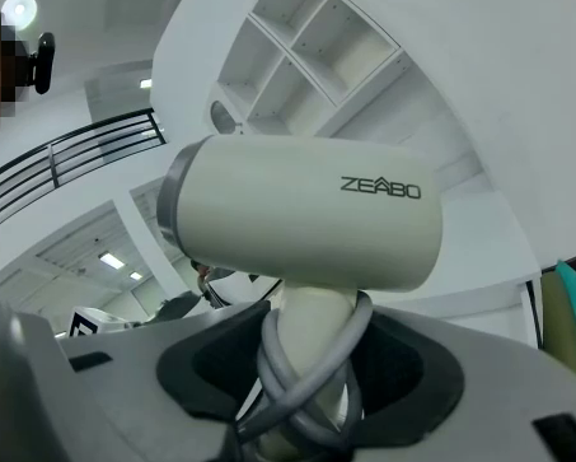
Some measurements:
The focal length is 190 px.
- the surface at (286, 121) camera depth: 99.1 cm.
- real distance the surface at (131, 155) to the surface at (435, 346): 296.0 cm.
- closer one (the surface at (201, 369), the surface at (131, 155)): The surface at (201, 369).
- estimated depth of the surface at (248, 191): 7.8 cm.
- the surface at (286, 28) depth (from camera): 61.5 cm.
- the surface at (435, 346) distance from viewpoint: 5.0 cm.
